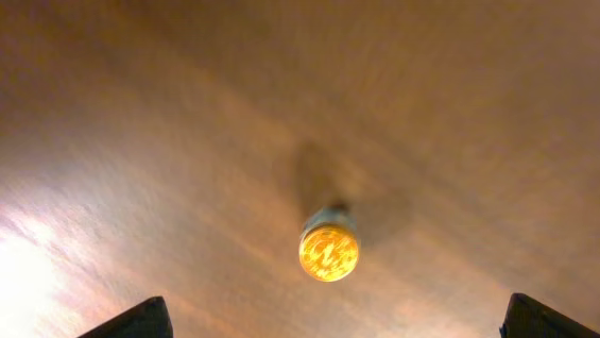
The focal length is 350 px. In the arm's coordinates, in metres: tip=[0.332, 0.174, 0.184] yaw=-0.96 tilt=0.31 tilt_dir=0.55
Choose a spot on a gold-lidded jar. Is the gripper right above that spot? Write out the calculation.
Gold-lidded jar: pixel (329, 242)
Going straight down, the gripper lands at: (336, 198)
Error right in the picture ~ -0.004 m
Error up in the picture ~ -0.022 m
Picture right, in the arm's axes = (cos(yaw), sin(yaw)) = (cos(-0.96), sin(-0.96)) = (0.574, -0.819)
Picture up, in the arm's axes = (-sin(yaw), cos(yaw)) = (0.819, 0.574)
Move = error right * picture right + error up * picture up = -0.004 * (0.574, -0.819) + (-0.022) * (0.819, 0.574) = (-0.020, -0.009) m
Target = tip + move = (0.332, 0.174) + (-0.020, -0.009) = (0.312, 0.165) m
Length of the move = sqrt((-0.020)**2 + (-0.009)**2) = 0.022 m
Lined up (within 0.02 m)? 0.022 >= 0.02, so no
